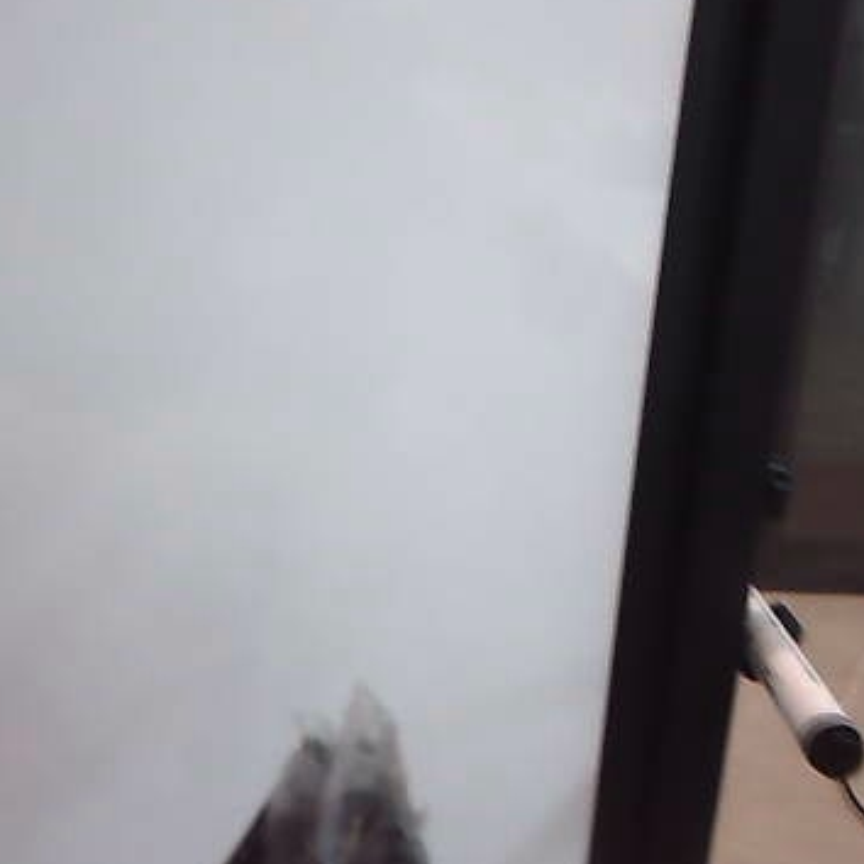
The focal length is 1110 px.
The remaining forward travel before the fingers are even with the whiteboard at (137,237) is 21.1 cm.
From the hand's current position, the power strip at (801,687) is to the right.
With the gripper as reference, the whiteboard at (137,237) sits to the left.
The fingertips would come level with the power strip at (801,687) after a forward move of 14.9 cm.
